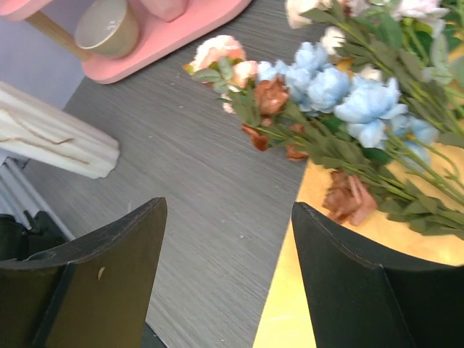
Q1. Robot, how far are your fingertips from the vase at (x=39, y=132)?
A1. ~34.3 cm.

